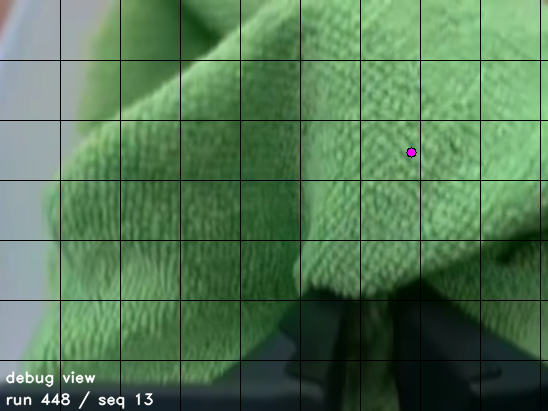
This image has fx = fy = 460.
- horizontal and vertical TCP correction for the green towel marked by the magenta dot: 0.3 cm right, then 3.9 cm up
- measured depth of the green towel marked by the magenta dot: 7.5 cm
